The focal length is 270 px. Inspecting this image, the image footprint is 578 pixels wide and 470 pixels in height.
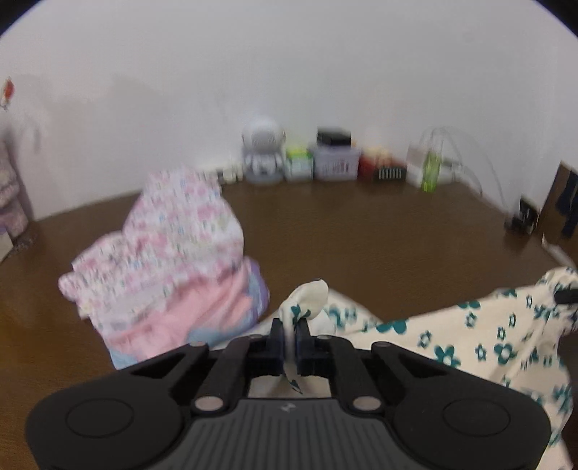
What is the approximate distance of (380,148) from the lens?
62.3cm

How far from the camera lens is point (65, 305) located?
268mm

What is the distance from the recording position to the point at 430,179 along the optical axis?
55.4 cm

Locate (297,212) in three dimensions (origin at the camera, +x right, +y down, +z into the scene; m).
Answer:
(0.014, -0.084, 0.441)

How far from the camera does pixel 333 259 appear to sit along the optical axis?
349 mm

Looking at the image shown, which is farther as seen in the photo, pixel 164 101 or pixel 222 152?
pixel 222 152

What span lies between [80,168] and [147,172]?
0.18 m

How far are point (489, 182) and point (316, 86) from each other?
0.76m

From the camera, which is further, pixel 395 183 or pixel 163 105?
pixel 395 183

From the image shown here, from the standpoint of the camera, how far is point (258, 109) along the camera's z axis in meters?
0.51

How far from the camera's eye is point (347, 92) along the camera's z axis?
52.1 cm

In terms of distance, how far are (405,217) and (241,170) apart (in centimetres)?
34.5

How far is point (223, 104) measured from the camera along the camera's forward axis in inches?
18.97

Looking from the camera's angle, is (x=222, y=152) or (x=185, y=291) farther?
(x=222, y=152)

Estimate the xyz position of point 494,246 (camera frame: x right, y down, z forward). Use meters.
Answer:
(0.370, -0.031, 0.385)

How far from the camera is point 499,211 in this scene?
1.645 ft

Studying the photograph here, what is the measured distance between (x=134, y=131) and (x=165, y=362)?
22.44 inches
